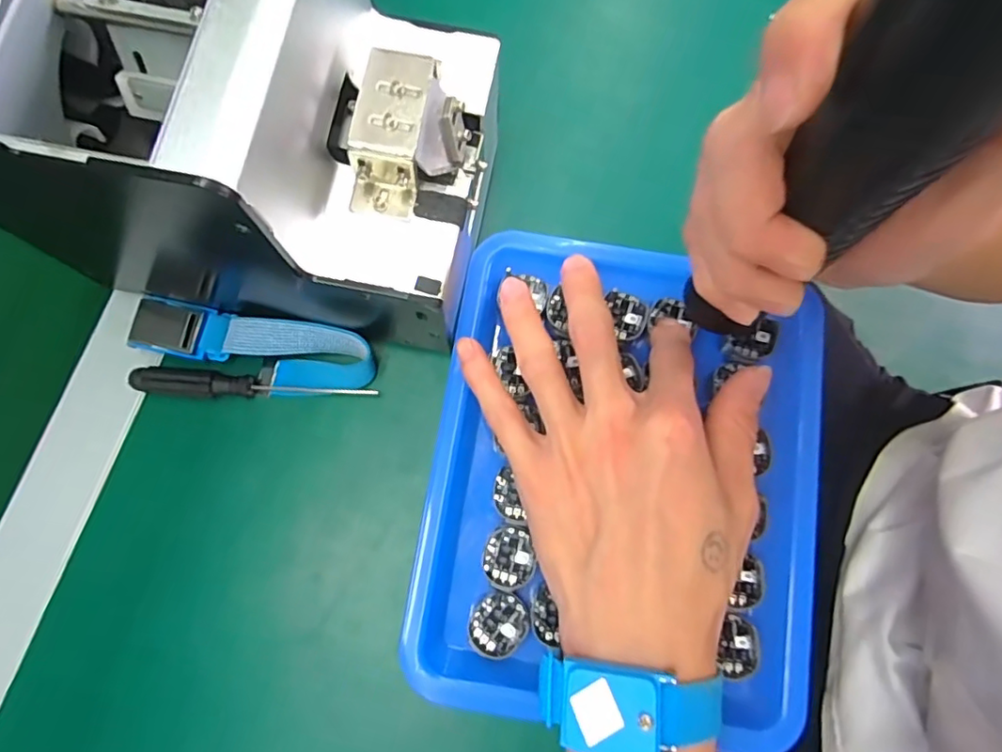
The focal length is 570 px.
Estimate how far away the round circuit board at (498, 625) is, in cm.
25.8
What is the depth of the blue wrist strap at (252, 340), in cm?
28.7
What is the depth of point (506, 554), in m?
0.26
